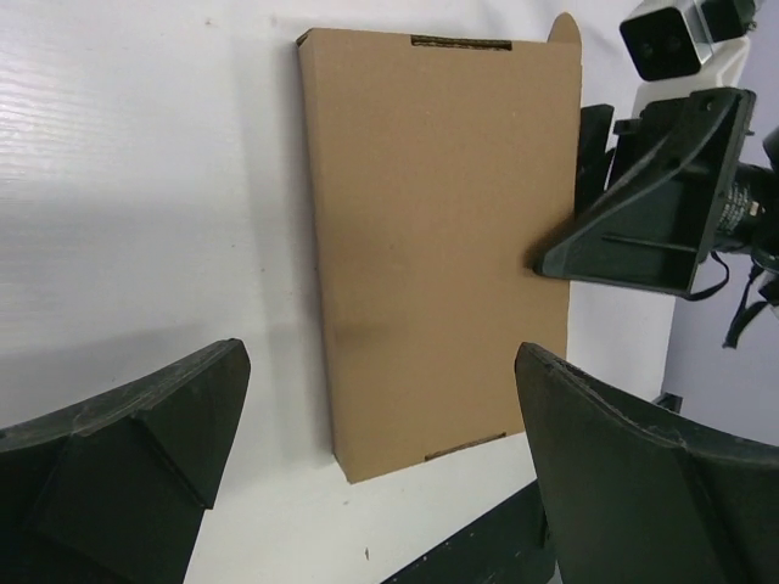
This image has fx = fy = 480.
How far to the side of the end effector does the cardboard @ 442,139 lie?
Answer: Right by 1.0 inches.
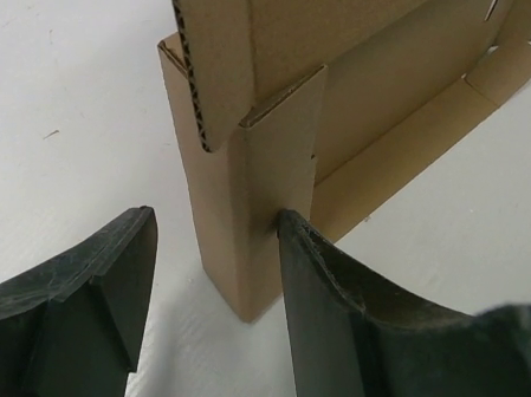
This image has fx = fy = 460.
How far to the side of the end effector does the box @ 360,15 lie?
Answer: Right by 1.4 inches.
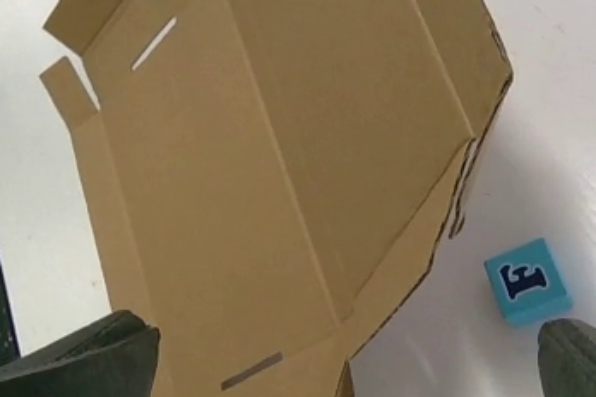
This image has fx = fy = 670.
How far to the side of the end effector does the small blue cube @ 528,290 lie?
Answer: Right by 3.0 inches.
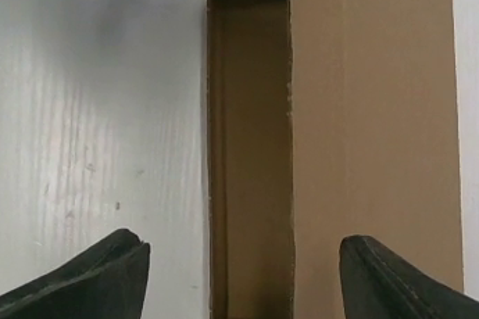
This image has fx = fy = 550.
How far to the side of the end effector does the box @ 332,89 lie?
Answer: Right by 1.2 inches.
